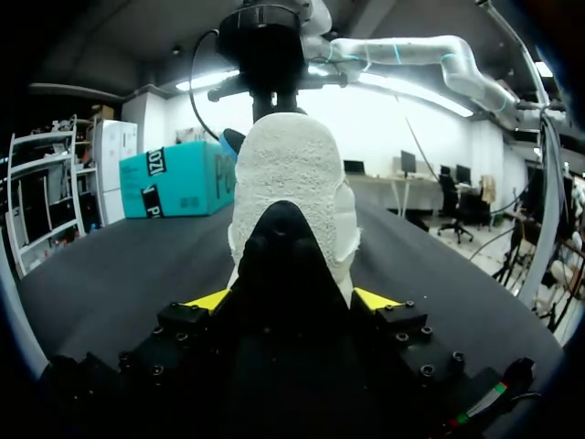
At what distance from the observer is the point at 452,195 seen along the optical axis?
219.6 cm

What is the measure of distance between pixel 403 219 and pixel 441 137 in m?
4.201

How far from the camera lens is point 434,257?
188 mm

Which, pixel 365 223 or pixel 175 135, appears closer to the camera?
pixel 365 223

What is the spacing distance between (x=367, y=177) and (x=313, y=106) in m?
1.536

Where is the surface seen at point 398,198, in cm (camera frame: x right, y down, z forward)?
(175.2, -42.7, 286.8)

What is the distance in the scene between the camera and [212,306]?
0.228 ft

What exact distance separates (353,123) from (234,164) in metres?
3.068

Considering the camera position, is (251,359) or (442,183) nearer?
(251,359)

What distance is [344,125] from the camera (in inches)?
113.67

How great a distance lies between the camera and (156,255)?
0.645 ft

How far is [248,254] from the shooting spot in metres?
0.073

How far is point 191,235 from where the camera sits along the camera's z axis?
0.881 feet

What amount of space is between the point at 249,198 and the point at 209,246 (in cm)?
18.0

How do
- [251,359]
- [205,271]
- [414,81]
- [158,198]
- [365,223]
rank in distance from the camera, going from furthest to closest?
1. [414,81]
2. [158,198]
3. [365,223]
4. [205,271]
5. [251,359]

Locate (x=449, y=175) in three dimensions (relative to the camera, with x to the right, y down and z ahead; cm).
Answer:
(253.3, -80.1, 229.8)

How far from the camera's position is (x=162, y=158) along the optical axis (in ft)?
1.090

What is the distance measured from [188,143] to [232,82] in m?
0.231

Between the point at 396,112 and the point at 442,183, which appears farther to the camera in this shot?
the point at 396,112

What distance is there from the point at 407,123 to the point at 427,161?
0.845 metres

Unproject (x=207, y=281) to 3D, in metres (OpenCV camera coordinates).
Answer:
(-0.076, 0.051, 0.156)

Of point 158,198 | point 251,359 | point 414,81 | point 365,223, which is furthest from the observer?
point 414,81

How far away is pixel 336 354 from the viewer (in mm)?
73
